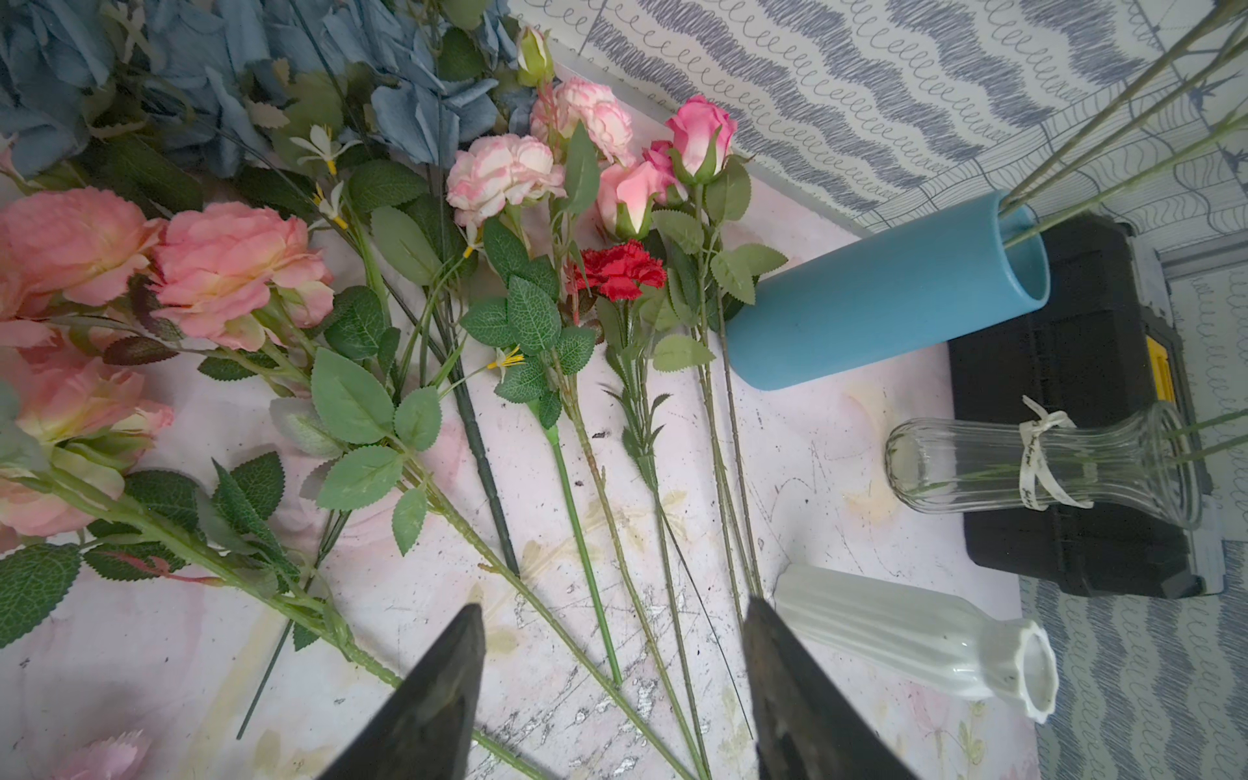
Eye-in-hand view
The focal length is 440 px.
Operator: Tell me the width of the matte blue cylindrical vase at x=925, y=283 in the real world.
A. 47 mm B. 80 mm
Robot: B
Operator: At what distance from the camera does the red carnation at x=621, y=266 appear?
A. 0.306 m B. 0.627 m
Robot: A
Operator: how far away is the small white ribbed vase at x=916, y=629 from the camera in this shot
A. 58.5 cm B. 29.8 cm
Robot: B
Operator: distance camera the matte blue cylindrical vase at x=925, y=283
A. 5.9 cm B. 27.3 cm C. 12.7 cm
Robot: B
